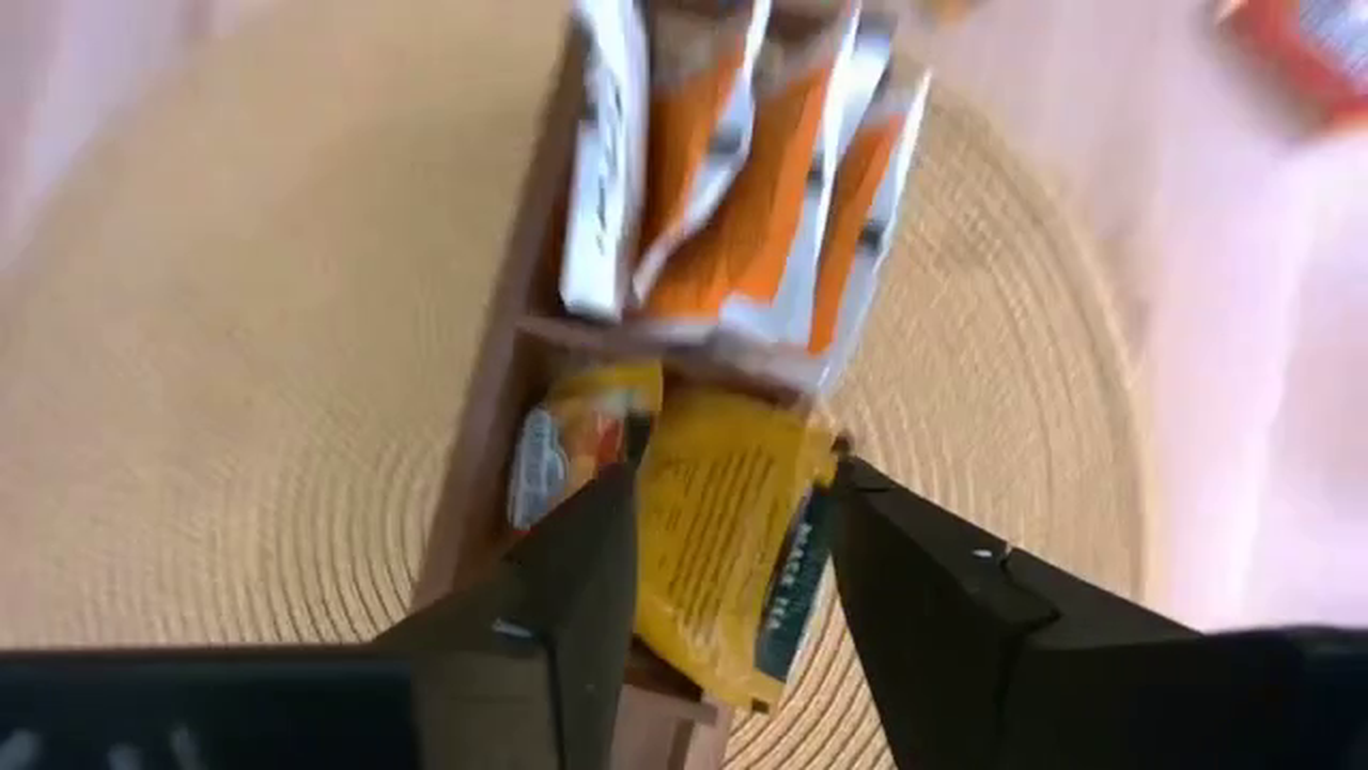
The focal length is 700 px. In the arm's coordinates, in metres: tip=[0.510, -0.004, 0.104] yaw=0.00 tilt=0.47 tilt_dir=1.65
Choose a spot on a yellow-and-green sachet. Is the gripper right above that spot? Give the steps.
Yellow-and-green sachet: at (738, 546)
Spot straight below the gripper: (737, 487)
Gap right in the picture ≈ 0.001 m
Gap up in the picture ≈ -0.013 m
Picture right, in the arm's axes = (cos(yaw), sin(yaw)) = (cos(0.00), sin(0.00)) = (1.000, 0.000)
Picture up, in the arm's axes = (-sin(yaw), cos(yaw)) = (0.000, 1.000)
Move = gap right · picture right + gap up · picture up = 0.001 · (1.000, 0.000) + (-0.013) · (0.000, 1.000) = (0.001, -0.013) m
Target = tip + move = (0.510, -0.004) + (0.001, -0.013) = (0.511, -0.017) m
Distance to move = √(0.001² + (-0.013)²) = 0.013 m
Lined up (within 0.02 m)? 0.013 < 0.02, so yes
